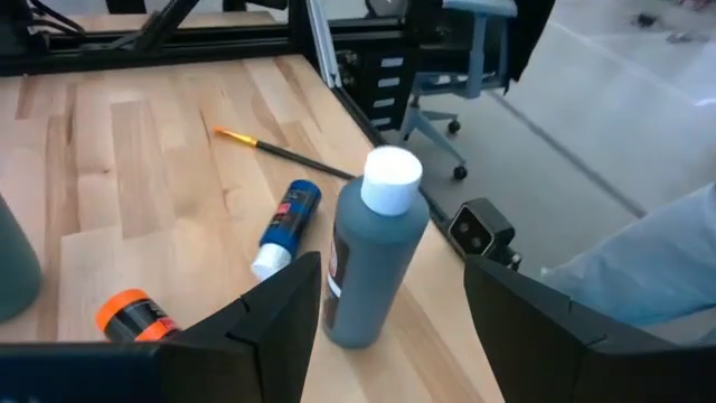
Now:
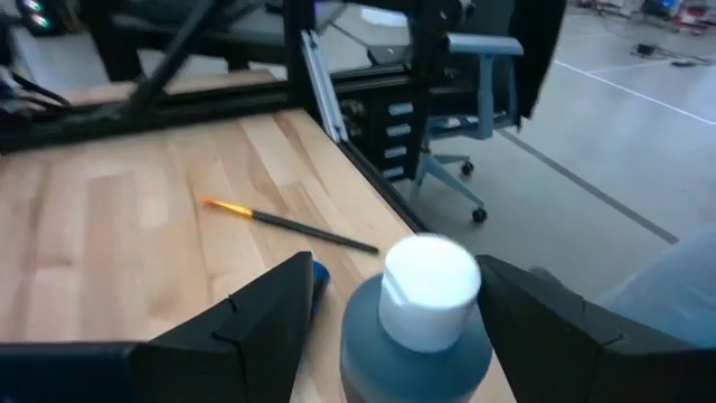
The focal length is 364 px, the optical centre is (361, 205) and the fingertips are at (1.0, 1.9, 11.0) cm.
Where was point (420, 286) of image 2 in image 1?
[385, 173]
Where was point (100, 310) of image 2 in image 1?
[136, 208]
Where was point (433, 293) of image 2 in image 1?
[392, 178]
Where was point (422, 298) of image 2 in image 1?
[387, 179]
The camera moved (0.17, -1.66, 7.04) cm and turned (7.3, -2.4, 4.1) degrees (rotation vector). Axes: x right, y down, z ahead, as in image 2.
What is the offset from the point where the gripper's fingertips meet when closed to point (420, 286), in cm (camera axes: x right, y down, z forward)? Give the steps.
Same point in image 1: (385, 173)
Lens distortion: small
With the camera's turn undone = (385, 173) rotated by (-7.3, 2.4, -4.1) degrees = (400, 217)
Disparity in y = 217 - 286 = -69 px
Pixels from centre = 217 - 205 = 12 px
Depth = (focal length · move down - pixels from centre · move ahead) / disparity = (364 · (-1.66) - 12 · 7.04) / (-69) = (-604.24 - 84.48) / (-69) = -688.72 / (-69) = 10.0 cm
Right of the camera = (x - centre x) · depth / focal length = (420 - 361) · 10.0 / 364 = 1.6 cm
Down from the camera = (y - centre y) · depth / focal length = (286 - 205) · 10.0 / 364 = 2.2 cm
Offset = (right, down, depth) - fingertips = (1.6, 2.2, 10.0) - (1.0, 1.9, 11.0) = (0.6, 0.3, -1.0) cm
Is that point where the fingertips would close? yes
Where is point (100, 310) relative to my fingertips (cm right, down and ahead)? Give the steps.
Same point in image 1: (136, 208)
Lens distortion: small
With the camera's turn undone = (136, 208) rotated by (-7.3, 2.4, -4.1) degrees = (156, 269)
Disparity in x = 156 - 100 = 56 px
Pixels from centre = 156 - 361 = -205 px
Depth = (focal length · move right - pixels from centre · move ahead) / disparity = (364 · 0.17 - (-205) · 7.04) / 56 = (61.88 - (-1443.2)) / 56 = 1505.08 / 56 = 26.9 cm
Right of the camera ≈ -19.6 cm
Down from the camera ≈ 7.9 cm
Offset = (right, down, depth) - fingertips = (-19.6, 7.9, 26.9) - (1.0, 1.9, 11.0) = (-20.6, 6.0, 15.9) cm
Is that point where the fingertips would close? no
